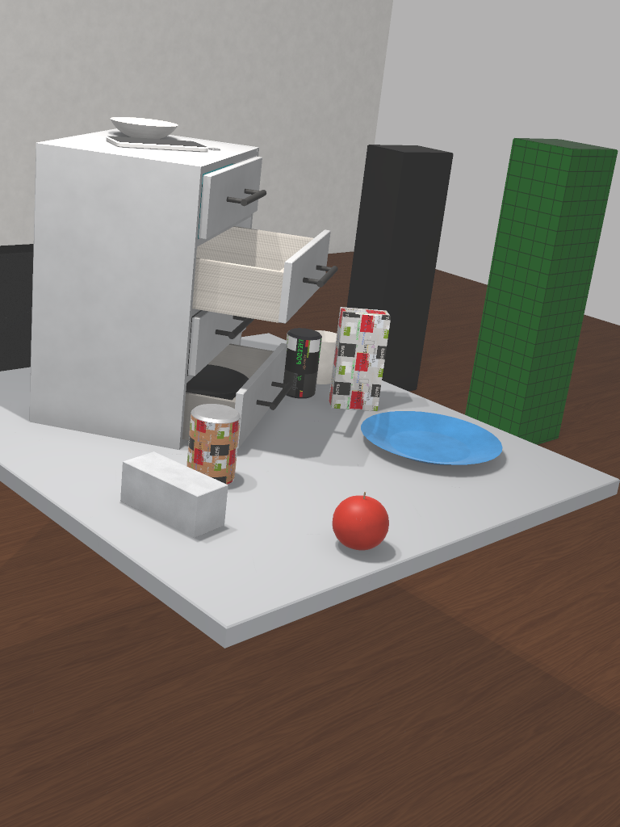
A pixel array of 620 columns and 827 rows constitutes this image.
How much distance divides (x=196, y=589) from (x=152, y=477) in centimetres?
21.4

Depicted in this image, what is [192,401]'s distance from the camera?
170.1 centimetres

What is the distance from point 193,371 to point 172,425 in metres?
0.095

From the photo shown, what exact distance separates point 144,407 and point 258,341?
26.64 inches

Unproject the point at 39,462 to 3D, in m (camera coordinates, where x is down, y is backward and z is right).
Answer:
(0.074, -1.606, -0.408)

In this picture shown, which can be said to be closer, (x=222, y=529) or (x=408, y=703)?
(x=222, y=529)

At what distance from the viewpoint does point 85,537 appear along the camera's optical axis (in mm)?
1434

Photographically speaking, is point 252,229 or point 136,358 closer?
point 136,358

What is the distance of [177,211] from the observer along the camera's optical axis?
158.7cm

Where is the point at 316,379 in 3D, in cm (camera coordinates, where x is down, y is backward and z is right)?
(-6.6, -202.7, 1.3)

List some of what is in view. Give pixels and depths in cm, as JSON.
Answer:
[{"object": "plate", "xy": [431, 438], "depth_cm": 188.3}, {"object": "box", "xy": [173, 493], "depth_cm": 143.7}]

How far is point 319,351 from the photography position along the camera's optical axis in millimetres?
2000

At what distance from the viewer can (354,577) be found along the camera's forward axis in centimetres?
138.0

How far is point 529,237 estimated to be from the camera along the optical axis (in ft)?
12.366

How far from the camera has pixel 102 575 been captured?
2777mm

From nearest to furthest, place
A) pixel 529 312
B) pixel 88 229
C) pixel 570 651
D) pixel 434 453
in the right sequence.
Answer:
pixel 88 229 → pixel 434 453 → pixel 570 651 → pixel 529 312

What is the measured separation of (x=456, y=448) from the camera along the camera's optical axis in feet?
6.063

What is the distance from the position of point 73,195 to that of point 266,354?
50.6cm
